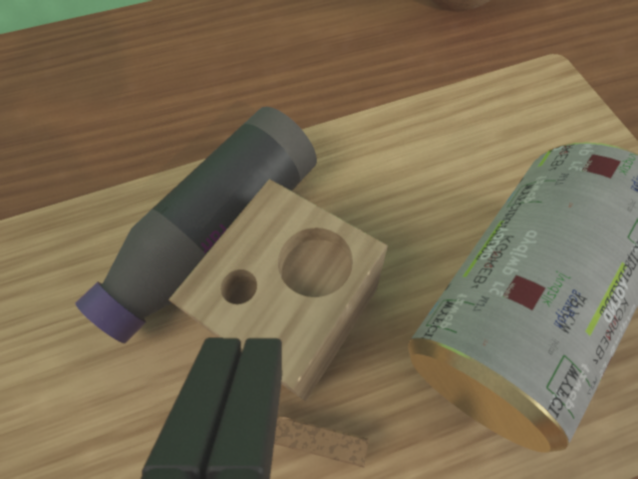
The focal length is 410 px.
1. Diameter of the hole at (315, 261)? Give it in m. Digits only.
0.030
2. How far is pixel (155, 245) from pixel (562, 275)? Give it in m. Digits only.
0.168
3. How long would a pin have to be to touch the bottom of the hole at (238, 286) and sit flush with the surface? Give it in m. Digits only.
0.015
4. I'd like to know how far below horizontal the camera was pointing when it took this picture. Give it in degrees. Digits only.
65
